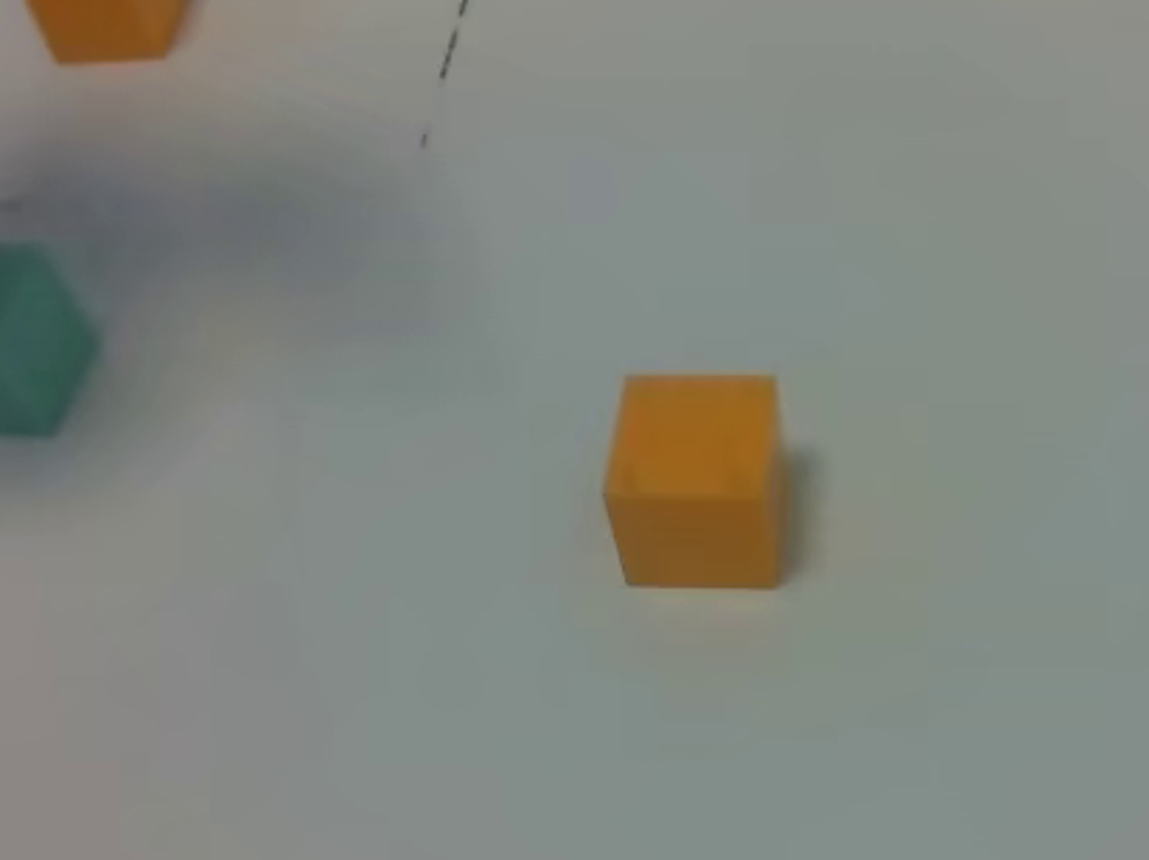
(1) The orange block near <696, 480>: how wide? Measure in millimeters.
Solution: 44
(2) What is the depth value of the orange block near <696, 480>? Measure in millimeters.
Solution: 410
